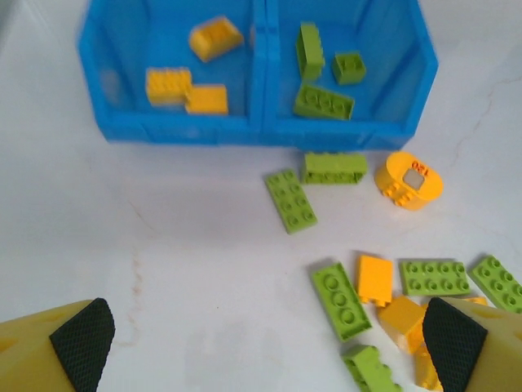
Q: To protect a centred gripper from the blue bin at [129, 36], on which side should a bumper pad go, right or left?
a) right
b) left
A: b
Q: Imagine wiping the image blank with a sideways stroke beginning at the left border. Does the blue bin at [129, 36] vanish ahead of the centre point?
a) yes
b) no
A: a
